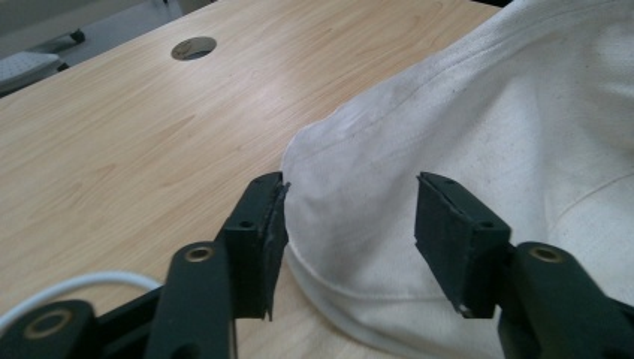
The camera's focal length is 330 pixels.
farther target (the spot at column 148, row 89, the spot at column 501, row 229): The spot at column 148, row 89.
farther target (the spot at column 87, row 154, the spot at column 413, row 23): The spot at column 413, row 23.
farther target (the spot at column 278, row 87, the spot at column 542, row 41): The spot at column 278, row 87.
